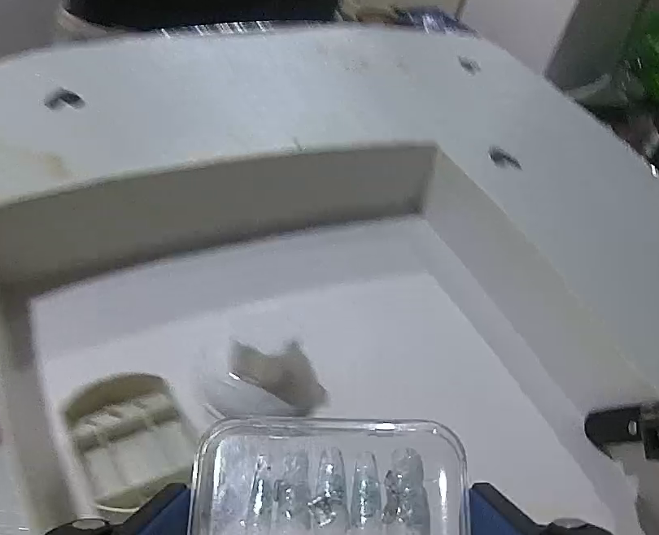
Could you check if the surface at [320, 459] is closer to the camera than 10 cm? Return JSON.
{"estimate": false}
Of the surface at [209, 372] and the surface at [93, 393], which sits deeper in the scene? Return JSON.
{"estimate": "surface at [209, 372]"}
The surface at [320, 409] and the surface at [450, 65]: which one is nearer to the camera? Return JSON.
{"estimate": "surface at [320, 409]"}
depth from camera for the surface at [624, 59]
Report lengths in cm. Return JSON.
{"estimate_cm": 168.7}
